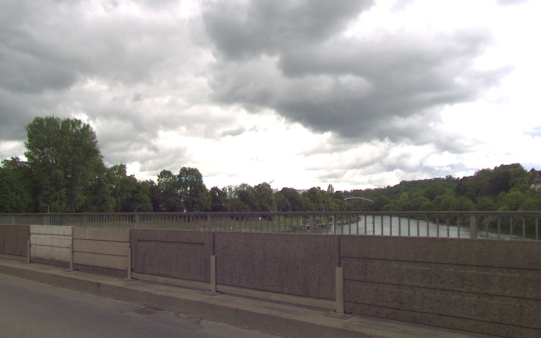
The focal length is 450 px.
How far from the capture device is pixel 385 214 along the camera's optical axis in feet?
21.3

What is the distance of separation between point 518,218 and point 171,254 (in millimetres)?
4851

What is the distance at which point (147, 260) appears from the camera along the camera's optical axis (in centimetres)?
742

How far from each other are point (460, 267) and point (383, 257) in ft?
2.49

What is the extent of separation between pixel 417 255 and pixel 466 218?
1.71m

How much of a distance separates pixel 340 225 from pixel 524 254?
2.98 metres

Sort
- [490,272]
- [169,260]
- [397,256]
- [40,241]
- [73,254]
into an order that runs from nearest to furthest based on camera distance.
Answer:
[490,272] < [397,256] < [169,260] < [73,254] < [40,241]

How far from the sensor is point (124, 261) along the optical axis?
7.85m

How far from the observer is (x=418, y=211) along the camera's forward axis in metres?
6.18

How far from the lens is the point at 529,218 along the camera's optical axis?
5.42 m

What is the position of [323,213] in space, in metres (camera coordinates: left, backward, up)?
(-0.83, -7.10, -0.69)

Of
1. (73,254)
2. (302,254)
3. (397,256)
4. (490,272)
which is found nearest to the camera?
(490,272)

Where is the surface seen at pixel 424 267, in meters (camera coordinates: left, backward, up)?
(-1.55, -4.56, -0.96)

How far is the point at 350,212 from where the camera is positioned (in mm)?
6809

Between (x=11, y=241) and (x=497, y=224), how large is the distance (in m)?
10.8

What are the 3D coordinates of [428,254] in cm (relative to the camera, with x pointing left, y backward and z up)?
(-157, -450, -82)

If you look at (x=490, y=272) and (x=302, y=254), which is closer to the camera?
(x=490, y=272)

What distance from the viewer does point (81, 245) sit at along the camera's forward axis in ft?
28.9

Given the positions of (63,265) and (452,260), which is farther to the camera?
(63,265)

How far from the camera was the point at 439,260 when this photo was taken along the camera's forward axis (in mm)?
4466

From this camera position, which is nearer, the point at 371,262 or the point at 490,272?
the point at 490,272

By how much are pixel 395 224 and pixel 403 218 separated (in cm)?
16

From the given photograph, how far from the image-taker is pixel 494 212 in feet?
18.4
